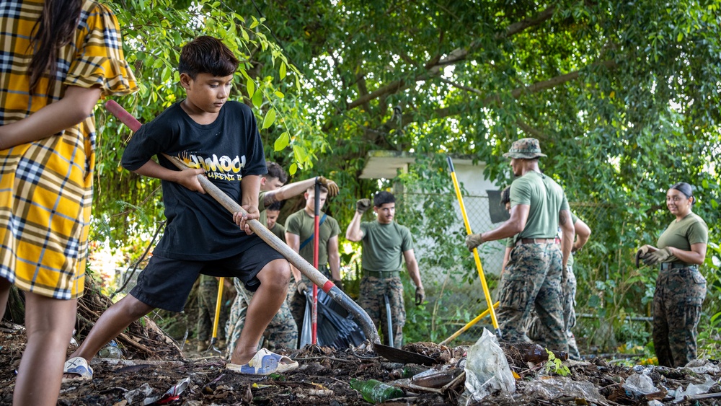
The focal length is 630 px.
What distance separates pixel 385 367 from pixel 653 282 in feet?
19.5

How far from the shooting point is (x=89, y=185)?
2.00 meters

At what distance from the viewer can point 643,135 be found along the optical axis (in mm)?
8297

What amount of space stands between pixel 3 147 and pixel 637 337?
325 inches

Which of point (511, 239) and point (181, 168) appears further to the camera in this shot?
point (511, 239)

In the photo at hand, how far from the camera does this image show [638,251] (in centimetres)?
648

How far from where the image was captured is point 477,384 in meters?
2.68

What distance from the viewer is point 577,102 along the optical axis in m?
8.91

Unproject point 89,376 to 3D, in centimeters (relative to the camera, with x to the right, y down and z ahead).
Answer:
(-130, 83, 301)

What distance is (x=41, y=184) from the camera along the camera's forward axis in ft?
6.01

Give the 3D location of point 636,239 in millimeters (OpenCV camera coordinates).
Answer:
(3716, 495, 8445)

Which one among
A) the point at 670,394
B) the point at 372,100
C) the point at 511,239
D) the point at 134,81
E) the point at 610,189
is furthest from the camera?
the point at 372,100

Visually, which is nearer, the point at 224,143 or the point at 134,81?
the point at 134,81

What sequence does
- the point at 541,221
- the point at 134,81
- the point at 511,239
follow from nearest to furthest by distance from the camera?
1. the point at 134,81
2. the point at 541,221
3. the point at 511,239

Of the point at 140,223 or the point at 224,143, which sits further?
the point at 140,223

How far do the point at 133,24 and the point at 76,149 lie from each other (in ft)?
8.56

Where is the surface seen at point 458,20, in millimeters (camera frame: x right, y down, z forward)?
(1372, -2562, 8805)

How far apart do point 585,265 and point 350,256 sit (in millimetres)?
3775

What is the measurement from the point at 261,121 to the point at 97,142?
1.74 m

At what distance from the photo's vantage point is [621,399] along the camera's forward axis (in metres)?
2.91

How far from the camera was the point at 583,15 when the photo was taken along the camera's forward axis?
339 inches

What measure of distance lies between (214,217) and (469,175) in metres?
8.17

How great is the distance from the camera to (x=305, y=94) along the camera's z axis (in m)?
8.79
